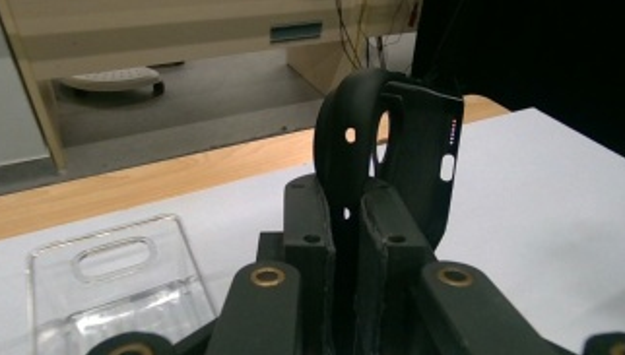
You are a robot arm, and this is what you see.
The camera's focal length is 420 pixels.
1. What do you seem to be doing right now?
I seem to be holding a dark, flexible phone case above a table.
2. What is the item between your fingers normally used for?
Protecting a phone
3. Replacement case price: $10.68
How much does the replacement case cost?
The replacement case costs $10.68.
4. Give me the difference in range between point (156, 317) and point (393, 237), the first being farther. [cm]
23.5 cm
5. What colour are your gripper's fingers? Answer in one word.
Black
